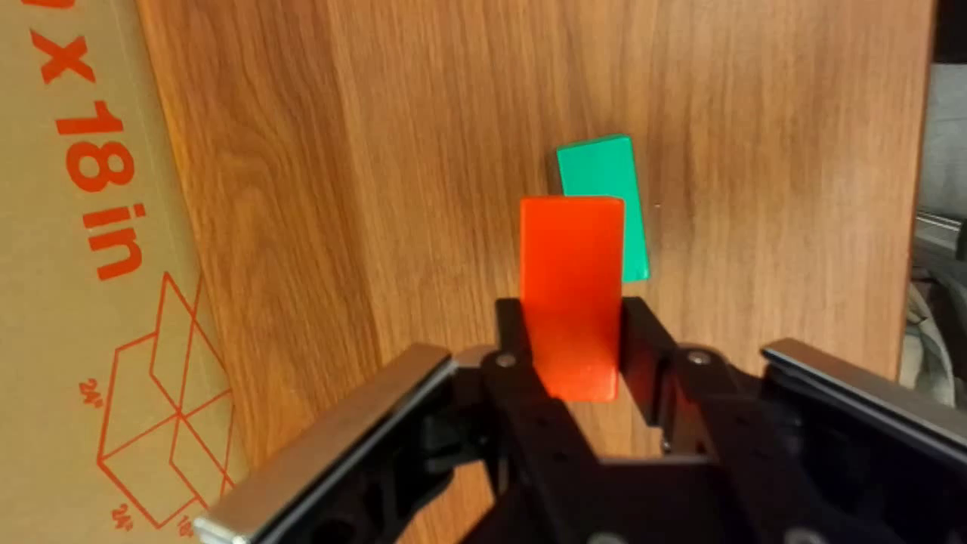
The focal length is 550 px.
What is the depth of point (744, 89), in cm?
24.7
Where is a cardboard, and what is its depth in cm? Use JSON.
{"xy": [122, 459], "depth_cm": 29.5}
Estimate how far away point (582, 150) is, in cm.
25.1
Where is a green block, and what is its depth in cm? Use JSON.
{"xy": [595, 161], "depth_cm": 25.1}
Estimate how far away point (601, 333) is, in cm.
15.8
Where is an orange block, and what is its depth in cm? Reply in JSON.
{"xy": [572, 225], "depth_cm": 15.4}
